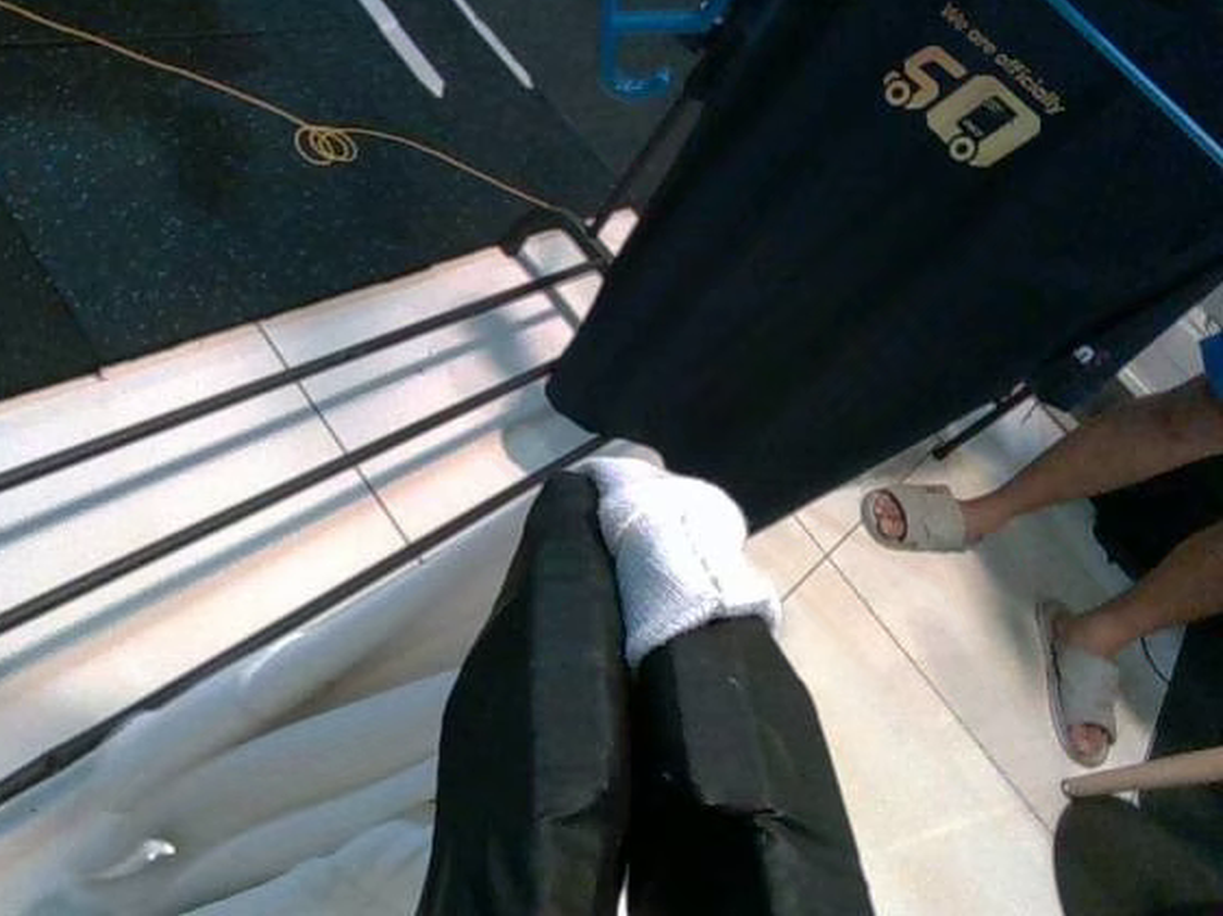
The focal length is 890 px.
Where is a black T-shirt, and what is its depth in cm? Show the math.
Position in the image: (878, 153)
Edge pixels: (693, 73), (1153, 337)
Span in the image = √((1153 − 693)² + (337 − 73)²) = 530 px
Physical span ≈ 47.7 cm
Depth = focal length × physical span / span in the image = 890 × 47.7 / 530 = 80.1 cm
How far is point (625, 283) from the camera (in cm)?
96.3
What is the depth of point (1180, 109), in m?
0.623
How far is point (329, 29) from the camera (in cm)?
133.8
